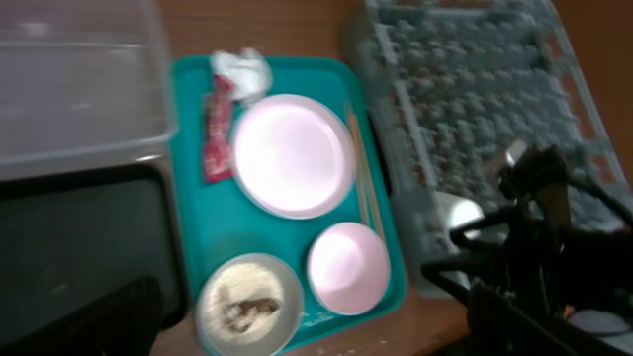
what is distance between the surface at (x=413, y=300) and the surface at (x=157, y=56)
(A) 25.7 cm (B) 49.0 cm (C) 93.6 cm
(B)
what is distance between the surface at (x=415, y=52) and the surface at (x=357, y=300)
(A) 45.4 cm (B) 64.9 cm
(A)
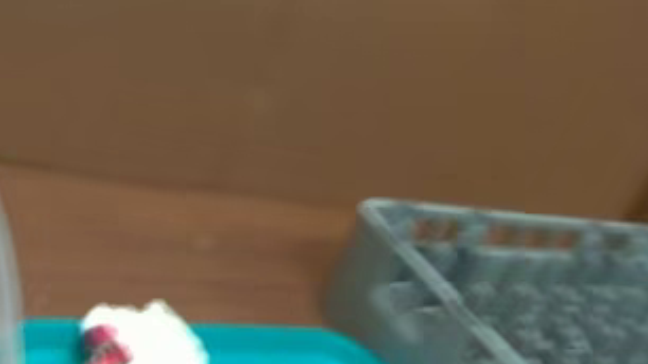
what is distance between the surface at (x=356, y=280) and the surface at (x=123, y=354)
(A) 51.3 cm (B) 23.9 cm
(B)
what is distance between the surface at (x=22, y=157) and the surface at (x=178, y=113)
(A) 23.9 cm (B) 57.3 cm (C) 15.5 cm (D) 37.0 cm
(C)
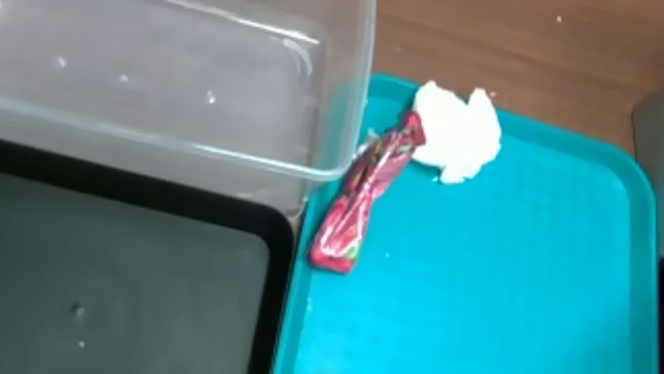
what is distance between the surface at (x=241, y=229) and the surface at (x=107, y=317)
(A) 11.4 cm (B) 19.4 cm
(A)
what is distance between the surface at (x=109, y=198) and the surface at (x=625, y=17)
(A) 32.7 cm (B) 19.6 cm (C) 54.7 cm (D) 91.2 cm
(C)
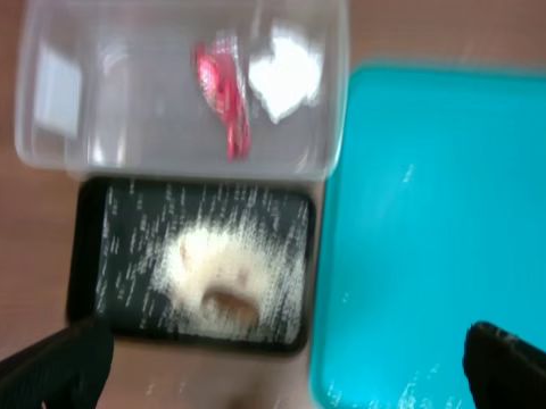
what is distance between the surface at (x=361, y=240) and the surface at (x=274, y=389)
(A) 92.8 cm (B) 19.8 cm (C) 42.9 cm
(B)
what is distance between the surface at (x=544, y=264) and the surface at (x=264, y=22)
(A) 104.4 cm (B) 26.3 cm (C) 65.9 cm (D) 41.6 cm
(D)
